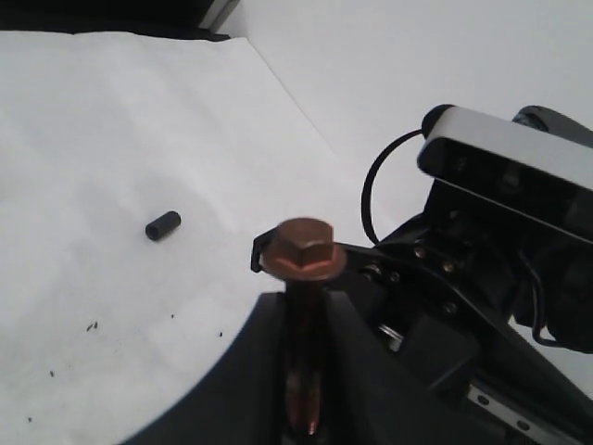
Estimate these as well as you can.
**Is the spot at pixel (x=393, y=312) further away from the camera than the copper bolt @ (x=301, y=250)? (Y/N)**
Y

**Is the spot at pixel (x=484, y=383) further away from the camera than the spot at pixel (x=253, y=172)? (Y/N)**
N

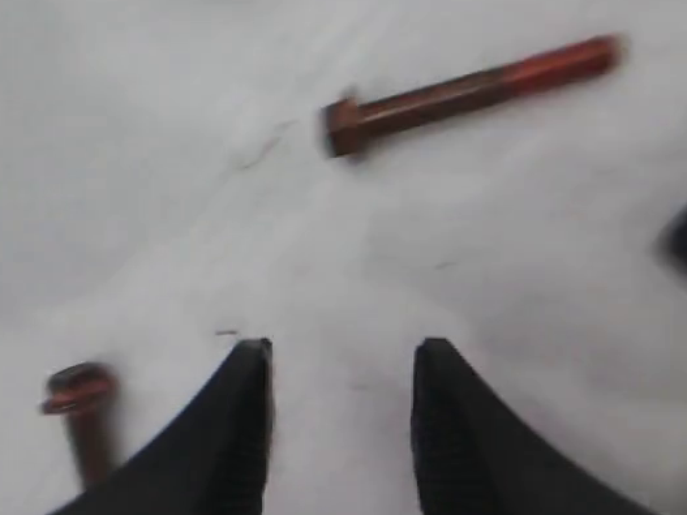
**Is the bolt @ (x=467, y=90) further away from the camera than the spot at pixel (x=494, y=468)? (Y/N)**
Y

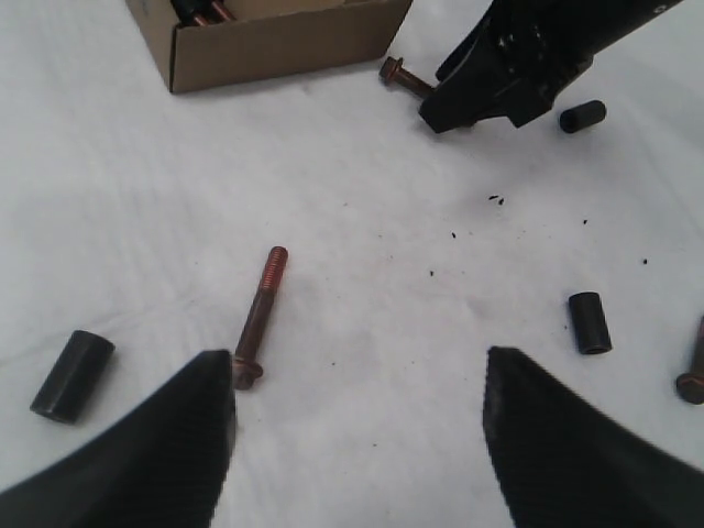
**Is the black sleeve @ (x=73, y=374) further away from the camera than the spot at pixel (x=525, y=327)? (Y/N)**
N

